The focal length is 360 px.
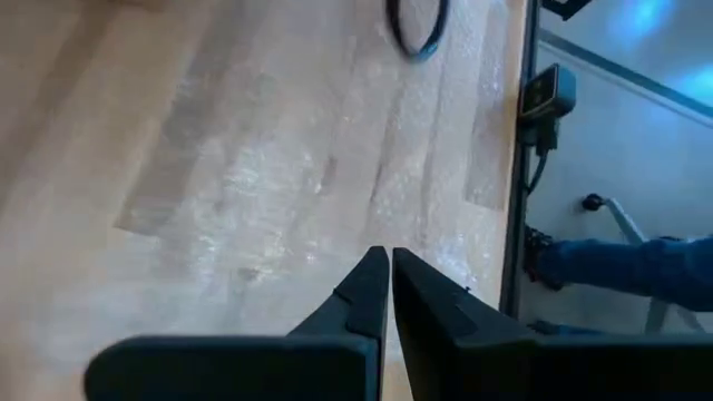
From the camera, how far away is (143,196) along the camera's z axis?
266mm

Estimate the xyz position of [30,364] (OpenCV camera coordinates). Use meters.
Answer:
(-0.206, 0.101, 0.224)

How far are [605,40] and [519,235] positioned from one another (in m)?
1.88

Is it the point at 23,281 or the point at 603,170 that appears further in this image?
the point at 603,170

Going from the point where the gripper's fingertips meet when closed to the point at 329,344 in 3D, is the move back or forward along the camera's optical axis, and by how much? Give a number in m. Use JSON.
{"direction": "back", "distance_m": 0.075}

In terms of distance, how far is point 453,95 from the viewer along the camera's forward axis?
37.0 centimetres

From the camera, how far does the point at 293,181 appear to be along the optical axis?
0.30m

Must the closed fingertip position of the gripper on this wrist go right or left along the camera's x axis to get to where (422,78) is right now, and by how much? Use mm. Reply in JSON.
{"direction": "right", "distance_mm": 54}

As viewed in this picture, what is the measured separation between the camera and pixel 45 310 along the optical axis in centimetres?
23.3

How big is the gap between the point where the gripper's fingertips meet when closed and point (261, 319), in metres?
0.19

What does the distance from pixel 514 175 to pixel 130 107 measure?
0.35 meters

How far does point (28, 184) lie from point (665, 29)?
260.6 centimetres

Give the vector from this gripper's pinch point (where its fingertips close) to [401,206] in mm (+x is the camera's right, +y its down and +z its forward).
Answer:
(28, -17, 213)

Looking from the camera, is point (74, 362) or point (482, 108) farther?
point (482, 108)

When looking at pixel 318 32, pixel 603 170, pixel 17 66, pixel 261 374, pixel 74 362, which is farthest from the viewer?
pixel 603 170

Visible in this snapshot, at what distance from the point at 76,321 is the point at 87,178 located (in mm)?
99

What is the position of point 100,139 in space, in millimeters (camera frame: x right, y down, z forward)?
(-194, -48, 268)

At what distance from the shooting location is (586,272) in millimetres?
1061

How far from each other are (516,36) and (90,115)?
1.421 ft

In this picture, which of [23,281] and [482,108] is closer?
[23,281]

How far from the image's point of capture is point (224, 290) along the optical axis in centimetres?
26.6

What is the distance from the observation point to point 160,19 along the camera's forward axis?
304mm

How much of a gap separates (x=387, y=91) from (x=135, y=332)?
0.29 meters

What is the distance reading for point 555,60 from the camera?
5.133 ft

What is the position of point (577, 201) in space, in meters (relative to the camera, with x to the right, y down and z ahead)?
(0.851, -0.011, 1.396)

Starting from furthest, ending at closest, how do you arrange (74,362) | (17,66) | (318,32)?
(318,32) → (17,66) → (74,362)

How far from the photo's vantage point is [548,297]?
1.25 m
